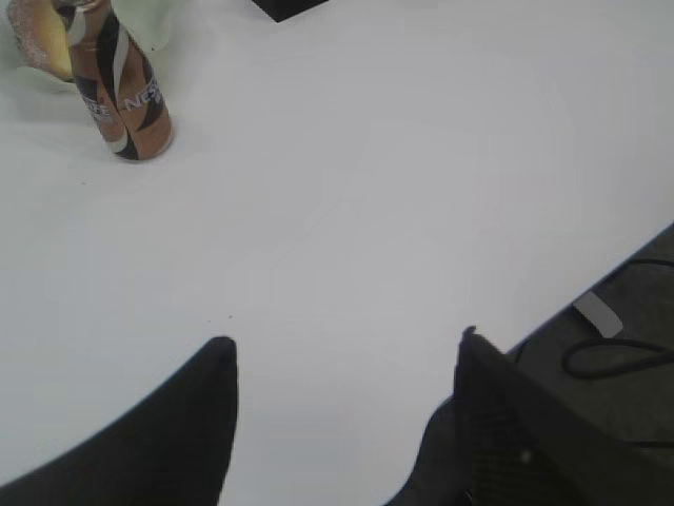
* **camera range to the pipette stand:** Not in view.
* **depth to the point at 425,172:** 45 centimetres.
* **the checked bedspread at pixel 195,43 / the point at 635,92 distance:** Checked bedspread not visible.
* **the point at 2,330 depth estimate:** 37 centimetres.
